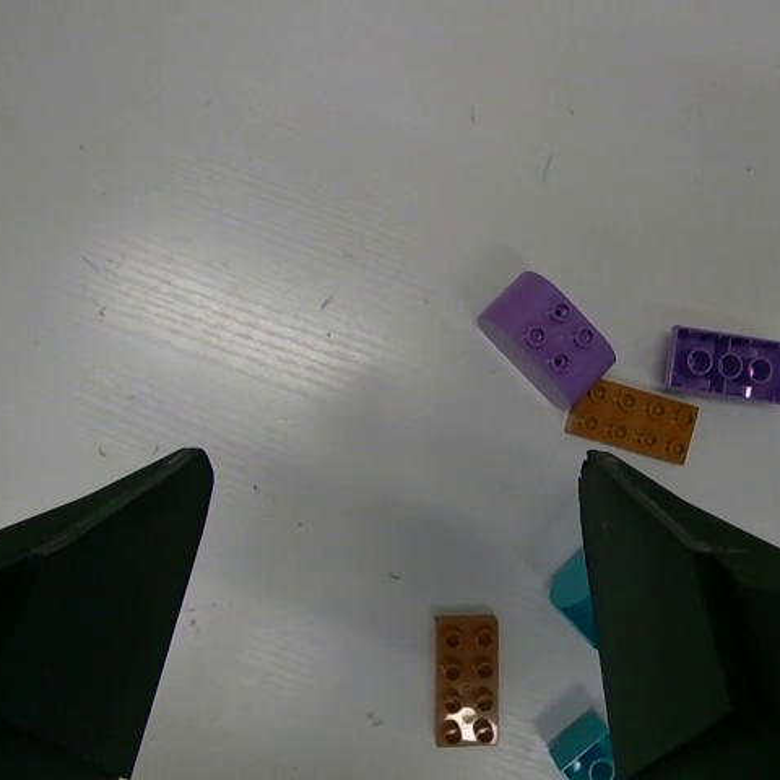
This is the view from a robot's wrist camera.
How far are the fingers' ends from the purple lego at <532, 324>?
A. 16.0 centimeters B. 22.6 centimeters
A

Would a 20 centimeters advance of the TCP along its approach vector fall short of the orange-brown lego at <629, 418>?
A. Yes B. No
B

How far does the orange-brown lego at <629, 418> sit to either side of the jaws?
A. right: 11.9 centimeters B. left: 11.9 centimeters
A

Which way to the small teal lego at <584, 751> from the tool tip, left or right?
A. left B. right
B

